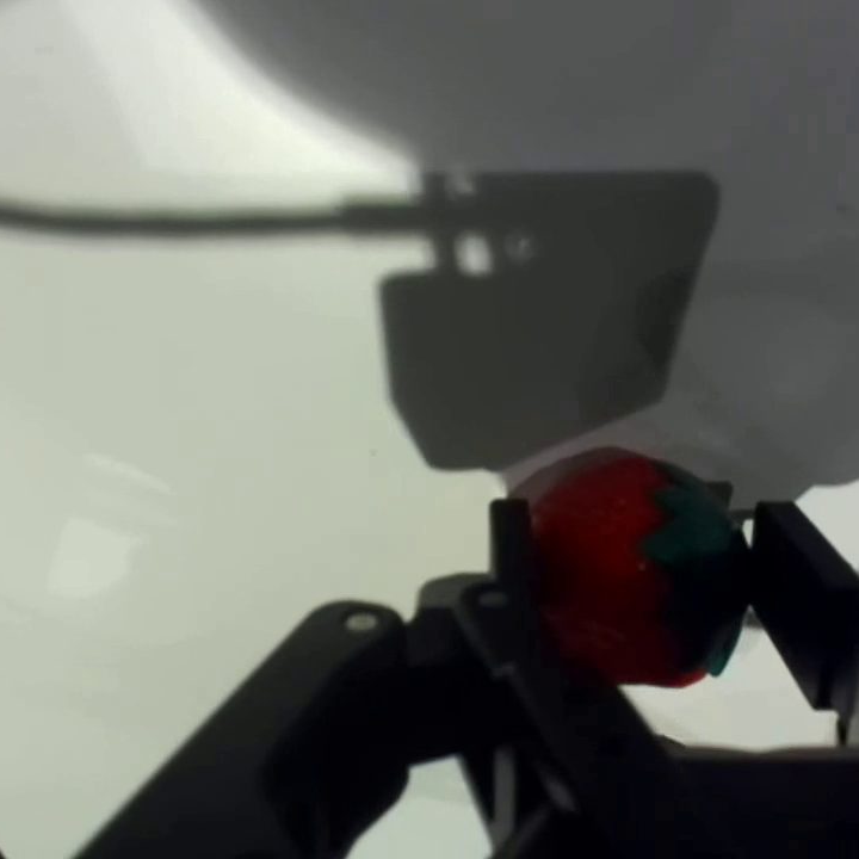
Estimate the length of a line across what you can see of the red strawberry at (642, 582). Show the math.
Real size ≈ 4.2 cm
Edges: (636, 454), (648, 685)
Size in pixels = sqrt((648 - 636)^2 + (685 - 454)^2) = 231 px
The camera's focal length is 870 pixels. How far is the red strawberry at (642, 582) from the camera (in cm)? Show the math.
Distance = focal length * real size / size in pixels = 870 * 4.2 / 231 = 15.8 cm
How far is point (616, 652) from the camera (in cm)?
15.3
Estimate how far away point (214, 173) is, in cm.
15.4
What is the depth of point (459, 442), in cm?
18.3
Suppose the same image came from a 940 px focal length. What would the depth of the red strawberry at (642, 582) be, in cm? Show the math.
Distance = focal length * real size / size in pixels = 940 * 4.2 / 231 = 17.1 cm
